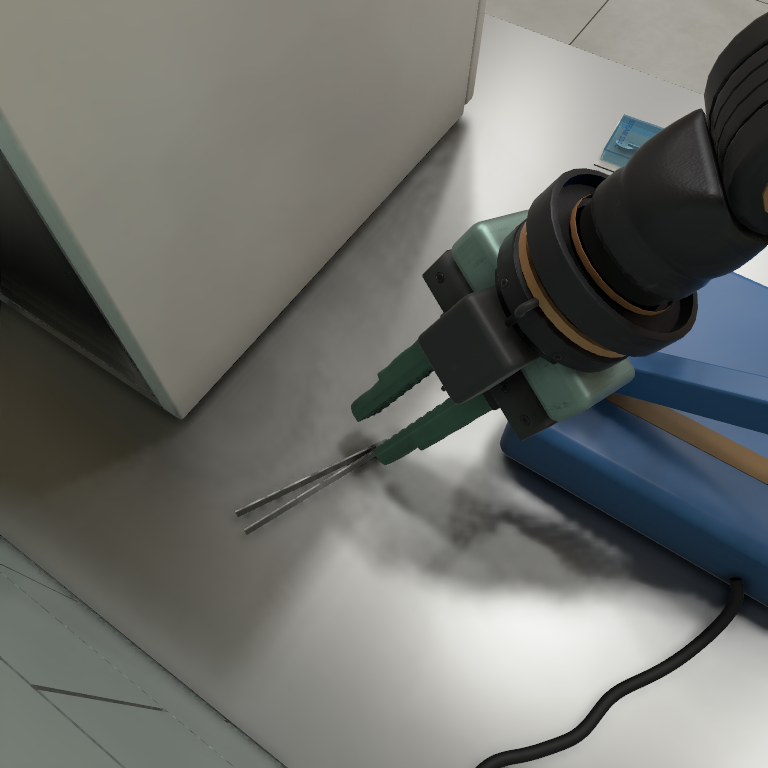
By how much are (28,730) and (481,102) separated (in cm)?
54.9

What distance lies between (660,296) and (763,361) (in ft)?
0.66

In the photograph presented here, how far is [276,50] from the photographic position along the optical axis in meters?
0.29

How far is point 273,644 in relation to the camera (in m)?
0.33

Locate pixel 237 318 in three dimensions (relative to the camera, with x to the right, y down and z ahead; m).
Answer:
(-0.087, -0.039, 0.379)

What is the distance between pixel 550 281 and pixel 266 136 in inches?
7.17

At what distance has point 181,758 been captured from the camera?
17.2cm

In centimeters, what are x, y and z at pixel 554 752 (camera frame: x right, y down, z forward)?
(8.1, 17.5, 30.3)

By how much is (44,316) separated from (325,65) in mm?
221

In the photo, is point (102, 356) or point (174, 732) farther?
point (102, 356)

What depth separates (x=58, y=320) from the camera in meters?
0.37

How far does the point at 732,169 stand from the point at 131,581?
33.2 cm

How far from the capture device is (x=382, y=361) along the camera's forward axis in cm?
41.6

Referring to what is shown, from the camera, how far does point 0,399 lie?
0.40m

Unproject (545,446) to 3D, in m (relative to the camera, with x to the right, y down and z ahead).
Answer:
(0.087, 0.034, 0.343)

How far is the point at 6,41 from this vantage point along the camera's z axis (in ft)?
0.62

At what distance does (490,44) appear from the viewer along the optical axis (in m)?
0.59

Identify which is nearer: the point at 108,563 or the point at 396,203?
the point at 108,563

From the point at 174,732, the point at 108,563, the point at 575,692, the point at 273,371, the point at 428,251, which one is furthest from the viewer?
the point at 428,251

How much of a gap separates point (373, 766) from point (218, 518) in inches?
5.92

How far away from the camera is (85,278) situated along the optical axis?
0.28m

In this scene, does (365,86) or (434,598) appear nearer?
(434,598)

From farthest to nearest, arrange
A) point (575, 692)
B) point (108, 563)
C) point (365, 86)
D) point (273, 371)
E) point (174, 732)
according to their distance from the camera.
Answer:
point (273, 371) > point (365, 86) > point (108, 563) > point (575, 692) > point (174, 732)
